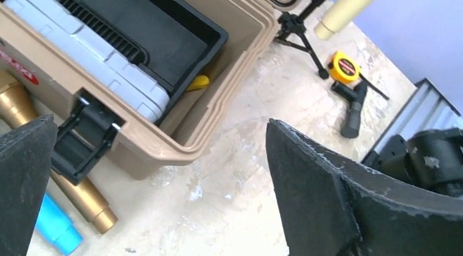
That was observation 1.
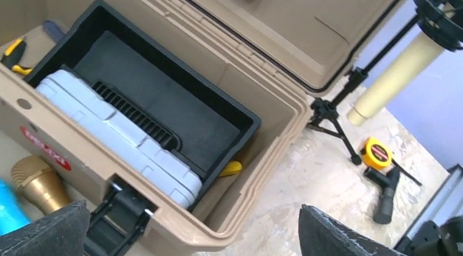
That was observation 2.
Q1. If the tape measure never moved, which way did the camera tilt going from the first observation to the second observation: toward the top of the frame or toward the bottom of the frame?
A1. toward the top of the frame

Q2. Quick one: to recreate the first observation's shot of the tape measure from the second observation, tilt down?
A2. yes

